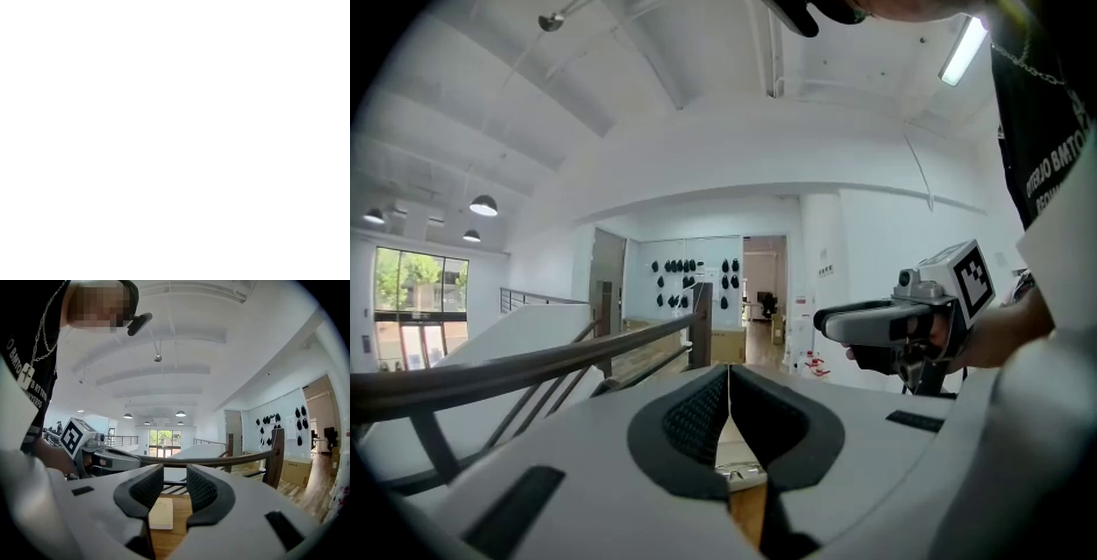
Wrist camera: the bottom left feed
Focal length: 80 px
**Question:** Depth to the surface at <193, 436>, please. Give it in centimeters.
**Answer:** Around 545.1 centimeters.

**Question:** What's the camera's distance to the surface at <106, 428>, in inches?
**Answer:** It's roughly 183.6 inches from the lens.

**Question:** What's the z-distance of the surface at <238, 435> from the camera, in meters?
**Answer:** The depth is 3.027 meters.

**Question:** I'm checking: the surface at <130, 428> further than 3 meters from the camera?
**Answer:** Yes.

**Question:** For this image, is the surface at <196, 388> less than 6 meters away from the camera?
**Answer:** Yes.

